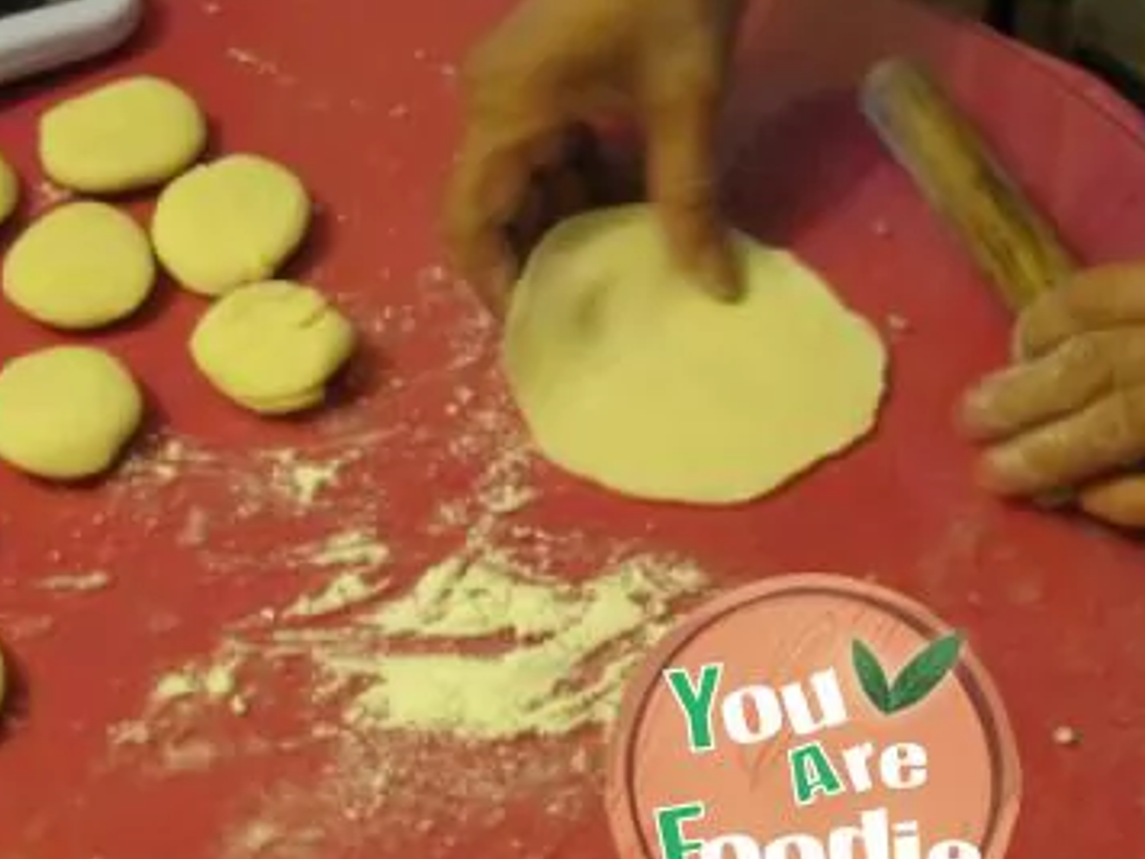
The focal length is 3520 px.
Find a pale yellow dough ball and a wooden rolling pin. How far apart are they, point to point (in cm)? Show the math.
Pale yellow dough ball: pixel (120, 136), depth ≈ 109.9 cm
Wooden rolling pin: pixel (992, 226), depth ≈ 108.3 cm
Offset in the image plane ≈ 27.3 cm
Depth offset = 109.9 - 108.3 = 1.6 cm
Straight-line distance = √(offset in the image plane² + depth offset²) = √(27.3² + 1.6²) = 27.3 cm
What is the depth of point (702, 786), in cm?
98.4
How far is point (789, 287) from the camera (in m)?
1.090
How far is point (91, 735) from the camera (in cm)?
97.9
